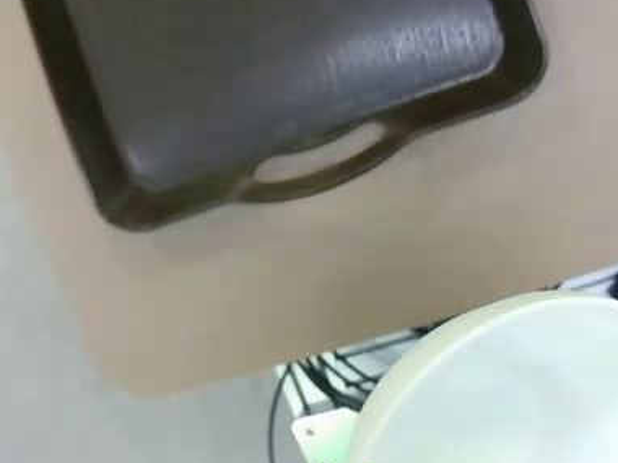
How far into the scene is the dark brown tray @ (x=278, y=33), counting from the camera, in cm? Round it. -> It's 32 centimetres away.
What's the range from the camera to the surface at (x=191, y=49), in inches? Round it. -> That's 13 inches.
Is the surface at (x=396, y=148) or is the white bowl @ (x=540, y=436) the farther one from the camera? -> The surface at (x=396, y=148) is deeper.
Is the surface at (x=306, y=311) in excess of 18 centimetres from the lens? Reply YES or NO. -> YES.
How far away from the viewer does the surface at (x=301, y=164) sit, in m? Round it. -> It's 0.34 metres away.
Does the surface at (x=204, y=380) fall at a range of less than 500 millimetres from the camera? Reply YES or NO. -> YES.
